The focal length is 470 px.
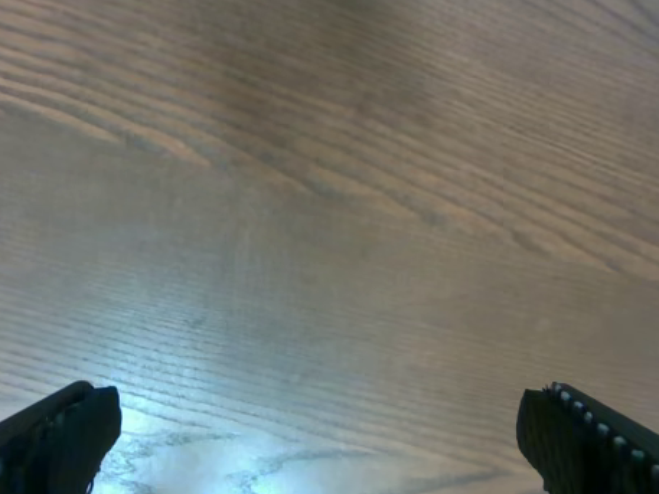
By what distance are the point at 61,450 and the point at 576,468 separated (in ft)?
0.308

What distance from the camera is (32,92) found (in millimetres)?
302

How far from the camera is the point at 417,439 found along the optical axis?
36.6 cm

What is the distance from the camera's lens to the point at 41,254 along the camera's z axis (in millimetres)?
305

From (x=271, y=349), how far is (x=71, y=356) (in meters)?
0.135

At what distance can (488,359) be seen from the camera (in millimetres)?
378

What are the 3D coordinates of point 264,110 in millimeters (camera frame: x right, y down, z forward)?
(-47, -98, 335)

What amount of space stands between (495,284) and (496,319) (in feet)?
0.092

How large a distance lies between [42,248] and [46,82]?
11.0cm

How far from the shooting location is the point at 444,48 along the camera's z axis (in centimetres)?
36.4

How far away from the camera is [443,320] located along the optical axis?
14.50 inches

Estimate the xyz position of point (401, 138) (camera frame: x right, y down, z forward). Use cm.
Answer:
(5.5, -8.2, 35.8)

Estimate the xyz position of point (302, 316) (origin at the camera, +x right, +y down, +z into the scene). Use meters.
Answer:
(-0.020, 0.051, 0.344)

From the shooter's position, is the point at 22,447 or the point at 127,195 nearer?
the point at 22,447

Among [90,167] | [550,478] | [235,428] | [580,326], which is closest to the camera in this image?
[550,478]

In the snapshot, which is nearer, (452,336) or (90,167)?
(90,167)

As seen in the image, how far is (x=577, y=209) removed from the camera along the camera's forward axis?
1.287 ft

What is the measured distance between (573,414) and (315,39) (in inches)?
12.53

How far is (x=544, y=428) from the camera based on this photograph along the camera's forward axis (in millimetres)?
100

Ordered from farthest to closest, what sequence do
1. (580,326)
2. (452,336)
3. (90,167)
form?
(580,326), (452,336), (90,167)

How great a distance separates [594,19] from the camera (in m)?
0.392

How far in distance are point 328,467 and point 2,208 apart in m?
0.290

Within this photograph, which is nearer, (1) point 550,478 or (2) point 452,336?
(1) point 550,478
